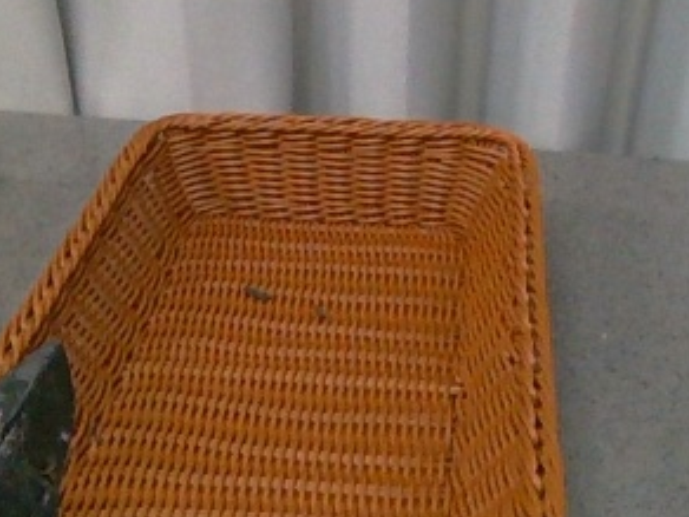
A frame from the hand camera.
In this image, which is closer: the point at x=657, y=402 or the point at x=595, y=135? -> the point at x=657, y=402
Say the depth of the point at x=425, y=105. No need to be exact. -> 71 cm
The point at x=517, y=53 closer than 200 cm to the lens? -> yes
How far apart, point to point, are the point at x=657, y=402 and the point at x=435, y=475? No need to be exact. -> 13 cm
